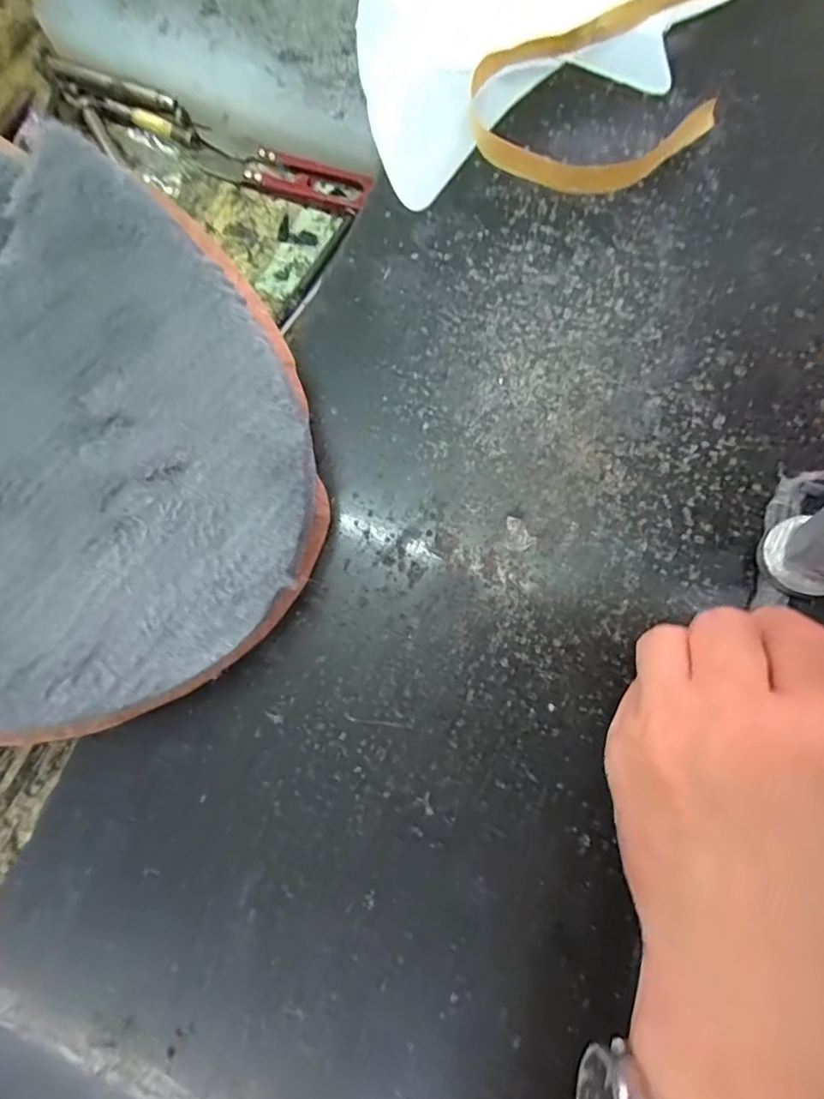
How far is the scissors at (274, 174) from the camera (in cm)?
27.4
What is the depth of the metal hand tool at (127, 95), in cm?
28.0
